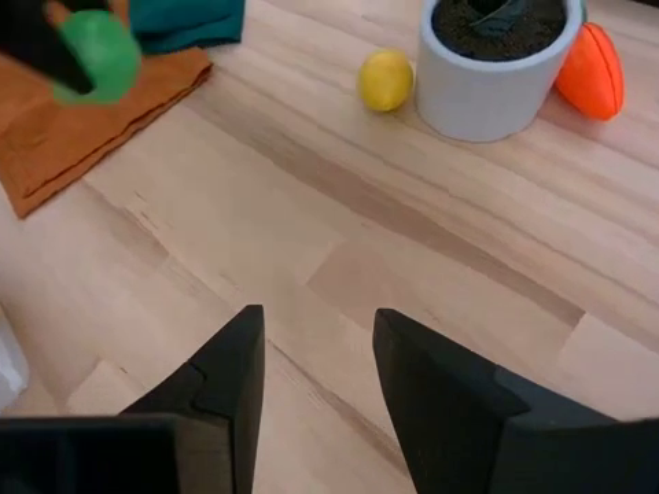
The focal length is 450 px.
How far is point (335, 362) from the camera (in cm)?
29.8
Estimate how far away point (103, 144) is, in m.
0.418
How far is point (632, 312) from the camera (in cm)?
26.9
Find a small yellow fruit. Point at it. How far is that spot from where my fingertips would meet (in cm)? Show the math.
Where the fingertips would meet: pixel (312, 328), depth ≈ 10.9 cm
Small yellow fruit: pixel (386, 80), depth ≈ 33.3 cm
Ahead = object depth − fingertip depth = 33.3 − 10.9 = 22.4 cm
Right of the fingertips ≈ 7.7 cm
Down from the fingertips ≈ -14.7 cm
Total distance = √(ahead² + right² + down²) = √(22.4² + 7.7² + (-14.7)²) = 27.9 cm
